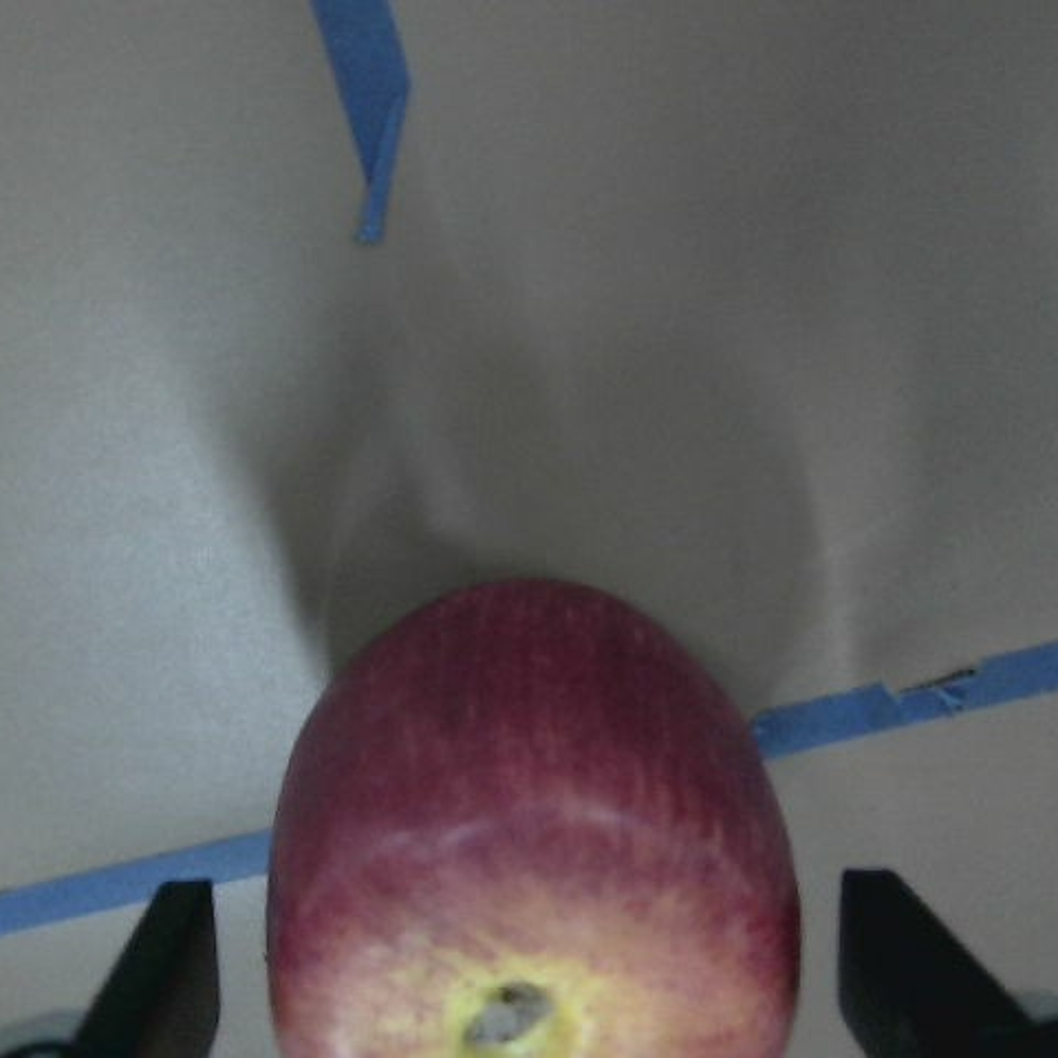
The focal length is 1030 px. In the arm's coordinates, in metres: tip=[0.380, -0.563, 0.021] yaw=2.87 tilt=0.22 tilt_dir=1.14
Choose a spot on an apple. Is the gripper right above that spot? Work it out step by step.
Apple: pixel (532, 860)
Where the gripper would land: (515, 800)
Offset right in the picture ≈ 0.001 m
Offset up in the picture ≈ 0.030 m, after correcting for the viewing angle (in raw pixels, the point is below the landing spot)
Picture right, in the arm's axes = (cos(yaw), sin(yaw)) = (cos(2.87), sin(2.87)) = (-0.963, 0.268)
Picture up, in the arm's axes = (-sin(yaw), cos(yaw)) = (-0.268, -0.963)
Move = offset right × picture right + offset up × picture up = 0.001 × (-0.963, 0.268) + 0.030 × (-0.268, -0.963) = (-0.009, -0.029) m
Goal = tip + move = (0.380, -0.563) + (-0.009, -0.029) = (0.371, -0.592) m
Length of the move = √((-0.009)² + (-0.029)²) = 0.030 m
Lined up (within 0.02 m)? 0.030 ≥ 0.02, so no
